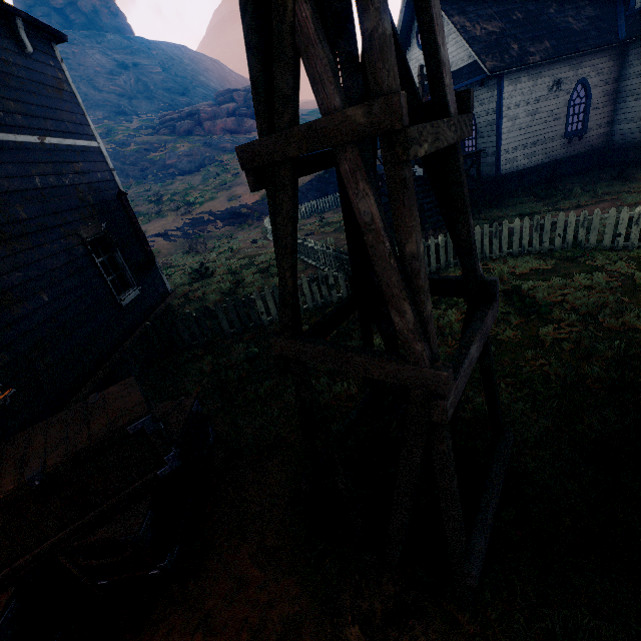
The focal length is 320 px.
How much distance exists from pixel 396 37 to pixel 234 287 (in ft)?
32.9

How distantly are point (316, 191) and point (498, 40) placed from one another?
1425 centimetres

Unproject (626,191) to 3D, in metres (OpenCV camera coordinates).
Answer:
(11.17, -4.70, 11.70)

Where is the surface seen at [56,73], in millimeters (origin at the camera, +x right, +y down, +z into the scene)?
(-5642, -5278, 6852)

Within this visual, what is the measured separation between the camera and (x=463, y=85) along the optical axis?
14508mm

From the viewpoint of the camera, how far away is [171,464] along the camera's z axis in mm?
3658

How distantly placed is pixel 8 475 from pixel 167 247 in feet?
73.2

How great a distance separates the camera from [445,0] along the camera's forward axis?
14.0 metres

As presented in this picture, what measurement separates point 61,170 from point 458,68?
1705cm

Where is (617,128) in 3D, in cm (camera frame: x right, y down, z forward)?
(1380, -891, 1489)

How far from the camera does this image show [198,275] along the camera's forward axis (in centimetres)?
1417

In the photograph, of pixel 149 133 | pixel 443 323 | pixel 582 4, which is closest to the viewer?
pixel 443 323

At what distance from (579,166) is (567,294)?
45.6 ft

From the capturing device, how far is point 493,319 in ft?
8.92

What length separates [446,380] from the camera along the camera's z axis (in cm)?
182

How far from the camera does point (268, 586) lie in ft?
10.0

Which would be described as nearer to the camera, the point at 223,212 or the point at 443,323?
the point at 443,323

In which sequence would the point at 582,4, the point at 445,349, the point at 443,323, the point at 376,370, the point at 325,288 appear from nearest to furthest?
the point at 376,370 < the point at 445,349 < the point at 443,323 < the point at 325,288 < the point at 582,4

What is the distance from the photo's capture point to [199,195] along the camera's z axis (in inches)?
1139

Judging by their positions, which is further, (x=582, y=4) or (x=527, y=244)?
(x=582, y=4)

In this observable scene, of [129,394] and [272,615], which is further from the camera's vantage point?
[129,394]

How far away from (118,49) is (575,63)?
2898 inches

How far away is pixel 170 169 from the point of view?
36594 mm
